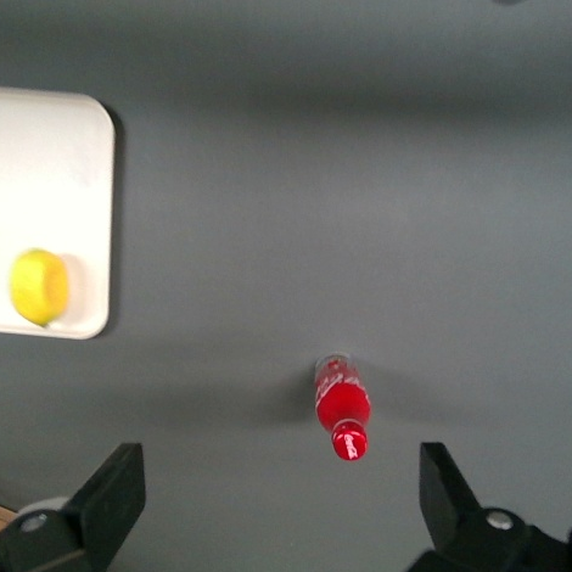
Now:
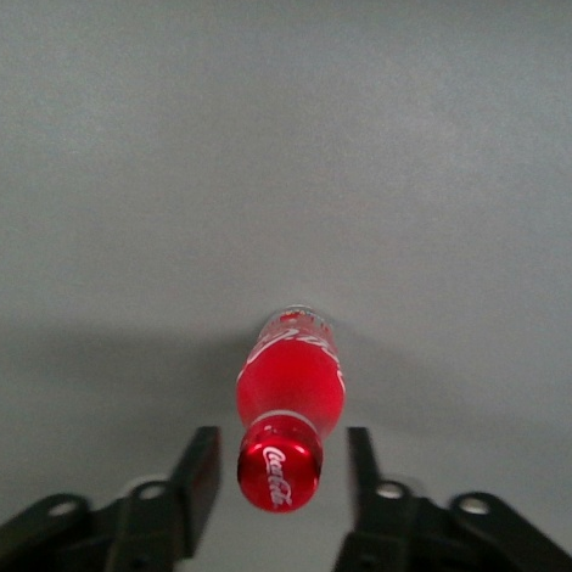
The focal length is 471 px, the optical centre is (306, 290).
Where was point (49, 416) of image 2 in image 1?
[189, 430]
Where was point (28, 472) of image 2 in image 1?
[179, 464]
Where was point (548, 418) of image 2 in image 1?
[485, 406]
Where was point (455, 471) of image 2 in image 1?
[433, 442]
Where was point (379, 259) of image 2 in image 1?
[377, 323]
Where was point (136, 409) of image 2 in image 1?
[241, 422]
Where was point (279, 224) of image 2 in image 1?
[317, 308]
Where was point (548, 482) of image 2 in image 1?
[488, 444]
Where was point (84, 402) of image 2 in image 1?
[210, 420]
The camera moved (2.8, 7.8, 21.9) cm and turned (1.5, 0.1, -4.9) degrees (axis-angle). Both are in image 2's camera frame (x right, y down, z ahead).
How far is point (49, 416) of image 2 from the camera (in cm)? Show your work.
Match in image 1: (189, 430)
Lens distortion: small
With the camera's turn undone = (189, 430) rotated by (-1.5, -0.1, 4.9) degrees = (175, 433)
Parallax in x = 175 - 49 = 126 px
Pixels from centre = 175 - 306 = -131 px
Depth = (focal length * move right - pixels from centre * move ahead) / parallax = (471 * 2.8 - (-131) * 21.9) / 126 = (1318.8 - (-2868.9)) / 126 = 4187.7 / 126 = 33.2 cm
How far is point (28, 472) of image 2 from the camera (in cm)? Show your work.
Match in image 1: (179, 464)
Lens distortion: small
With the camera's turn undone = (179, 464) rotated by (-1.5, -0.1, 4.9) degrees = (162, 467)
Parallax in x = 162 - 28 = 134 px
Pixels from centre = 162 - 306 = -144 px
Depth = (focal length * move right - pixels from centre * move ahead) / parallax = (471 * 2.8 - (-144) * 21.9) / 134 = (1318.8 - (-3153.6)) / 134 = 4472.4 / 134 = 33.4 cm
